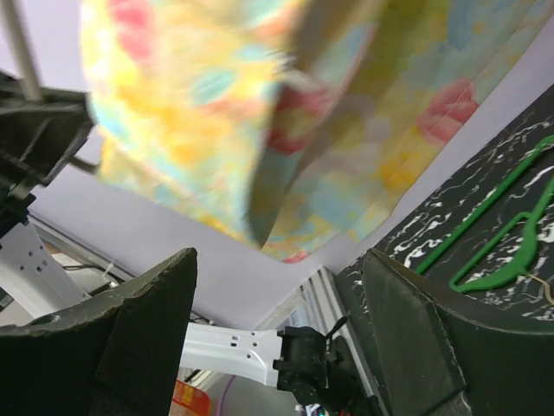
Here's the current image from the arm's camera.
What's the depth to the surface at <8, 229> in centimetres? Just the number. 36.4
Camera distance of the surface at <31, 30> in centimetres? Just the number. 54.3
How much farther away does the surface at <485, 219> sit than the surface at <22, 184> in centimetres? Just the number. 26.8
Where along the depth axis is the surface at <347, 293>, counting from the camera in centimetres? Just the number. 69.1
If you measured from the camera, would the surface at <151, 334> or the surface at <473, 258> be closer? surface at <151, 334>
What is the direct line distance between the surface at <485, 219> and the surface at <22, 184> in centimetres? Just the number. 59.9
